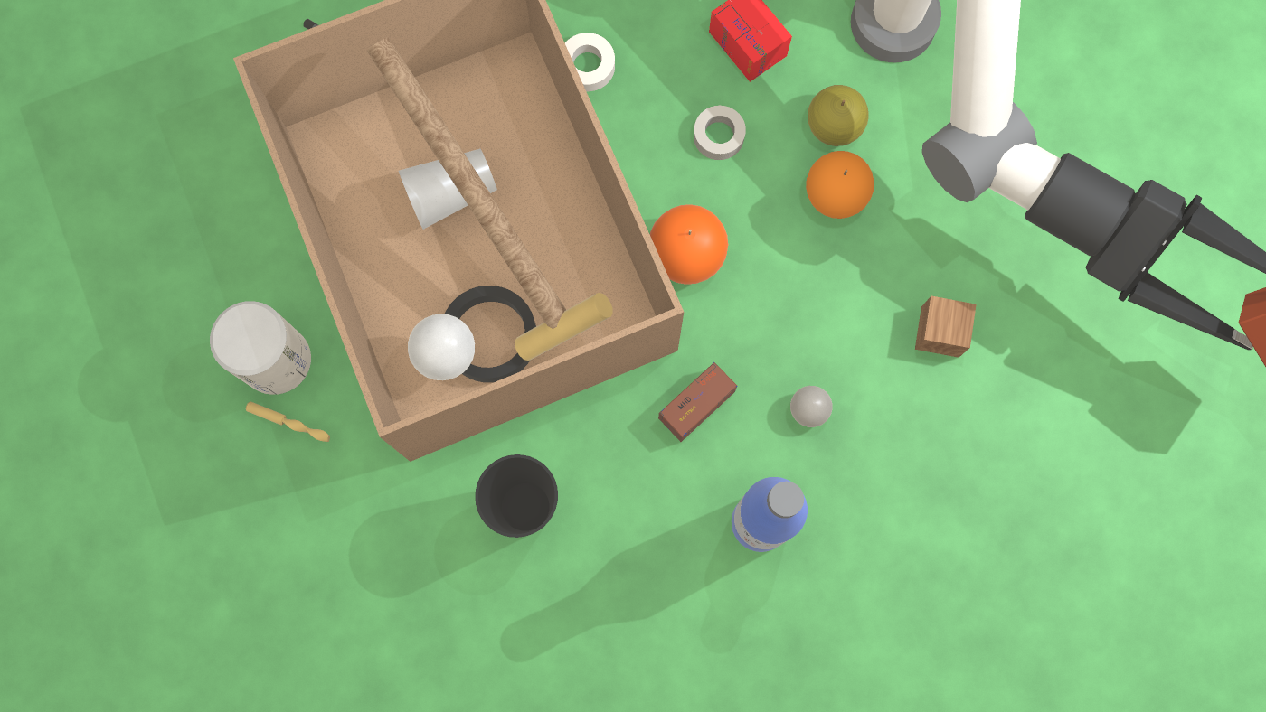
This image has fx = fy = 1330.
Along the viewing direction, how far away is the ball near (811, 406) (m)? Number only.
1.34
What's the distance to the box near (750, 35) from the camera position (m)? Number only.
1.41
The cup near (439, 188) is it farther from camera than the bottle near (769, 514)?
yes
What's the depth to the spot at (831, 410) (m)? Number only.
1.35
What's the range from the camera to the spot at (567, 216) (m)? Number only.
1.42
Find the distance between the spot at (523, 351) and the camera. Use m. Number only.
1.34
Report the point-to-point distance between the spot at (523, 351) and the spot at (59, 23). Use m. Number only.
0.65
